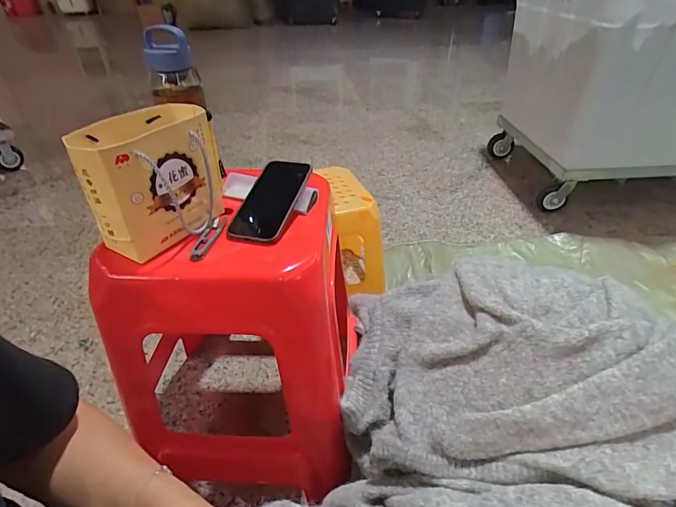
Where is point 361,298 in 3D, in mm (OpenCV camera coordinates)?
(53, 103, 924)

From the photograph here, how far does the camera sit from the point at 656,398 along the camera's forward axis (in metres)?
0.549

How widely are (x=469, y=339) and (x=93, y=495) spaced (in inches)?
19.50

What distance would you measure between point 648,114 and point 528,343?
1.078 m

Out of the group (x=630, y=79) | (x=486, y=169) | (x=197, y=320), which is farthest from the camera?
(x=486, y=169)

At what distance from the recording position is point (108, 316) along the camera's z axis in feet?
1.718

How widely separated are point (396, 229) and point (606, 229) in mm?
673

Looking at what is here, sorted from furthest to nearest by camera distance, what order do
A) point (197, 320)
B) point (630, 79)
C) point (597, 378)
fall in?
1. point (630, 79)
2. point (597, 378)
3. point (197, 320)

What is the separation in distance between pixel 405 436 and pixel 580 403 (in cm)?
24.0

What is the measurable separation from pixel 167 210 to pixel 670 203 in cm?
166.2

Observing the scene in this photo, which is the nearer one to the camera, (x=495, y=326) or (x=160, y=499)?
(x=160, y=499)

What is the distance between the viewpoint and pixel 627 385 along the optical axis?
0.553 m

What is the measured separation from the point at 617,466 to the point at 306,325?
44.3cm

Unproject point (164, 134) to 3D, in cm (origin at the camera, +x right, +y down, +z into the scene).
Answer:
(-20.2, -13.8, 47.3)

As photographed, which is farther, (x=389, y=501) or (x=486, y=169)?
(x=486, y=169)

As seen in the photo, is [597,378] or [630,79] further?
[630,79]

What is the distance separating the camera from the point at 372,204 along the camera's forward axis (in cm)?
93.9

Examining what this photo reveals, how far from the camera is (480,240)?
1.309 meters

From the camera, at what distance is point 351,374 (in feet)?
2.235

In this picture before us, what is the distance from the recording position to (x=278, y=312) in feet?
1.656

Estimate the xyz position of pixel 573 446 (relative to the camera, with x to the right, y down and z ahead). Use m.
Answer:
(0.314, 0.258, 0.541)

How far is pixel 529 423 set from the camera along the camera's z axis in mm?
546

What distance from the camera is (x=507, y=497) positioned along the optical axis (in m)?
0.520
